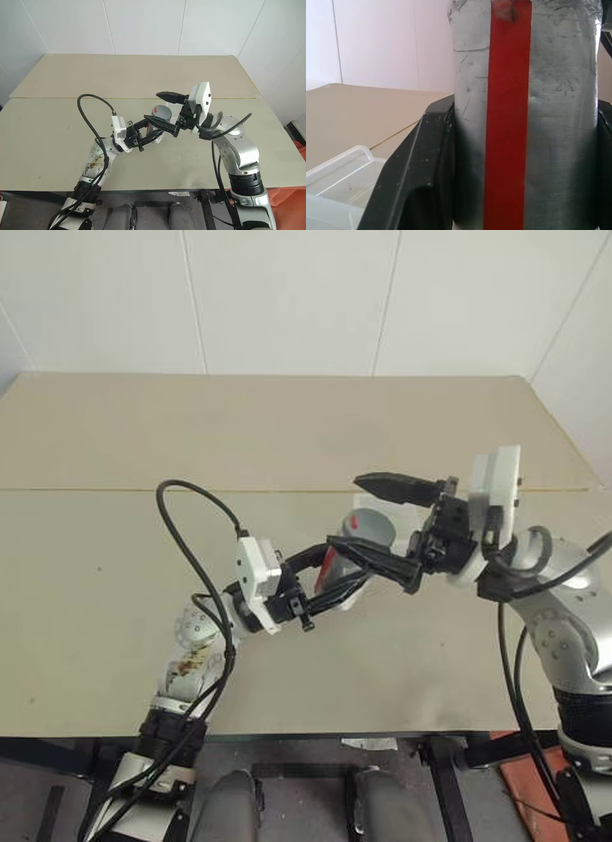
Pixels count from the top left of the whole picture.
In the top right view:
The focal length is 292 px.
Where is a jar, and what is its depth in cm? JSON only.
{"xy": [524, 131], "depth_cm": 6.4}
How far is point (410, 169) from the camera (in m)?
0.061
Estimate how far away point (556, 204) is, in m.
0.066
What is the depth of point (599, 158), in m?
0.071
